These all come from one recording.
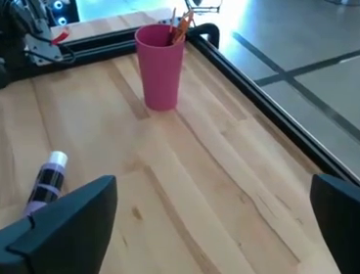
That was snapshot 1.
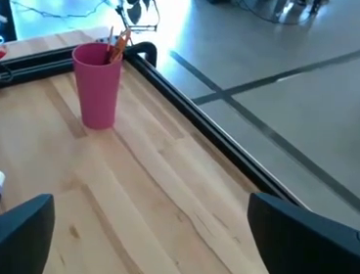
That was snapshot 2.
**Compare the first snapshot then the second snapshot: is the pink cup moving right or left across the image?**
left

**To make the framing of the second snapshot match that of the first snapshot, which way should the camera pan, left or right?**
left

